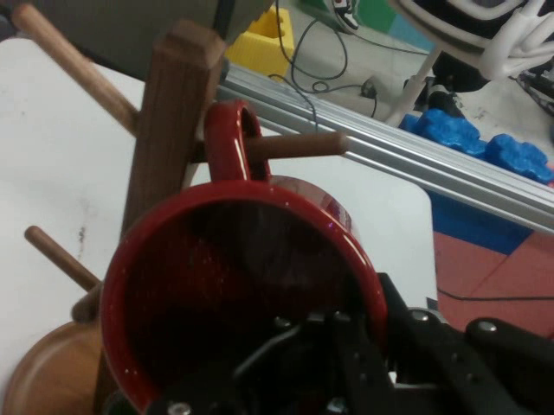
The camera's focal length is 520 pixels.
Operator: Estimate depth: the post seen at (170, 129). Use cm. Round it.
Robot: The post seen at (170, 129) sits about 19 centimeters away.
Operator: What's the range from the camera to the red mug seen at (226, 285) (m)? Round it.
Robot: The depth is 0.21 meters.
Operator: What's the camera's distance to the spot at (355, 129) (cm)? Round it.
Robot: It's 88 centimeters away.
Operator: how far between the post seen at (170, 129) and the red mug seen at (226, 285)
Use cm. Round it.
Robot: The distance is about 7 centimeters.
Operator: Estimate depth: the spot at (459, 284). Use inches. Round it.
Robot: Its depth is about 46 inches.
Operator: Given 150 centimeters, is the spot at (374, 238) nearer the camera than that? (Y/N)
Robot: Y
